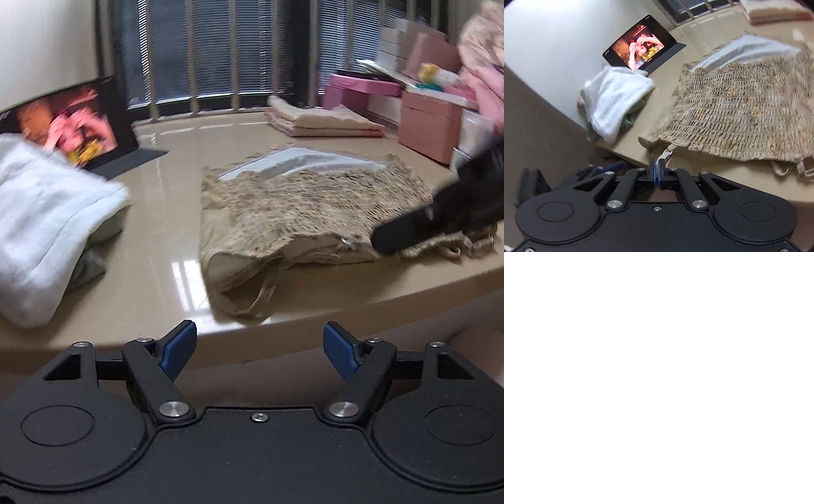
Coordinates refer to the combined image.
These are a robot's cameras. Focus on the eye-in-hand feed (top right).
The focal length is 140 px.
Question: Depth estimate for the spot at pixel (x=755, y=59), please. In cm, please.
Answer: Its depth is about 20.8cm.

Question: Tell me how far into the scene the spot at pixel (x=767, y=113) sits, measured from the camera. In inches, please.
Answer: The camera is 6.1in from the spot at pixel (x=767, y=113).

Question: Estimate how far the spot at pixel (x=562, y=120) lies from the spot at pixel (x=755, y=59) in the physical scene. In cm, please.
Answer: Straight line: 72.0cm.

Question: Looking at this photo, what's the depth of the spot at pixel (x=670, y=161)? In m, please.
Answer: 0.227m or so.

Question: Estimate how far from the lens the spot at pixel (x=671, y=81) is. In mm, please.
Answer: The spot at pixel (x=671, y=81) sits about 379mm away.

